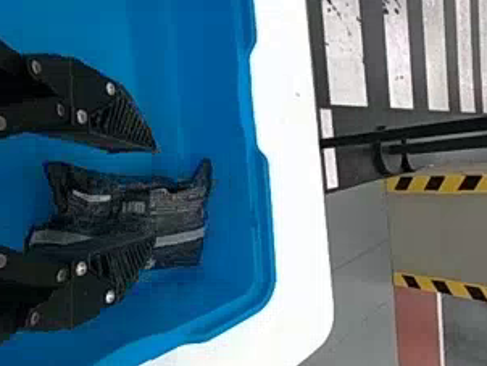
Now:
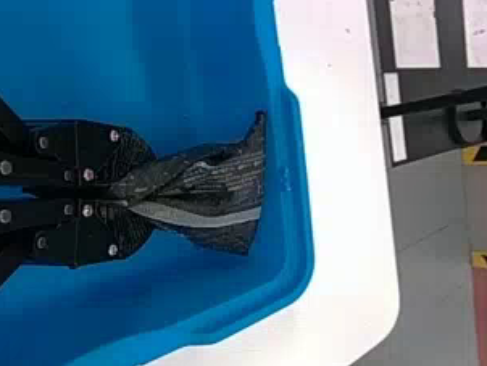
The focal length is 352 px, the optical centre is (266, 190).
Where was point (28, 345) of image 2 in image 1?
[61, 348]
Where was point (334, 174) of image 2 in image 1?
[285, 209]
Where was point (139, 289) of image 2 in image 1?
[138, 304]
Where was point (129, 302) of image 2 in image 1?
[133, 314]
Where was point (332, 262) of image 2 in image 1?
[282, 280]
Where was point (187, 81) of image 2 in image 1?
[177, 136]
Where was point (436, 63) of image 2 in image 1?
[364, 102]
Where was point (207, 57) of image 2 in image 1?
[195, 119]
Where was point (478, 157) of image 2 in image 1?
[398, 186]
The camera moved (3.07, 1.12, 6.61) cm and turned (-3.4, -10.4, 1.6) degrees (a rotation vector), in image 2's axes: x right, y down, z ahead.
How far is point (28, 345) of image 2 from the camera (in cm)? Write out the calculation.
Same point in image 1: (61, 348)
Lens distortion: small
With the camera's turn undone = (61, 348) rotated by (3.4, 10.4, -1.6) degrees = (146, 316)
Shift in x = 146 - 28 = 118 px
Pixels from centre = 146 - 266 = -120 px
Depth = (focal length × move right - pixels from centre × move ahead) / shift = (352 × 3.07 - (-120) × 6.61) / 118 = (1080.64 - (-793.2)) / 118 = 1873.84 / 118 = 15.9 cm
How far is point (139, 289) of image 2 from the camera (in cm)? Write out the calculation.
Same point in image 1: (138, 304)
Lens distortion: small
With the camera's turn undone = (138, 304) rotated by (3.4, 10.4, -1.6) degrees = (211, 279)
Shift in x = 211 - 139 = 72 px
Pixels from centre = 211 - 266 = -55 px
Depth = (focal length × move right - pixels from centre × move ahead) / shift = (352 × 3.07 - (-55) × 6.61) / 72 = (1080.64 - (-363.55)) / 72 = 1444.19 / 72 = 20.1 cm
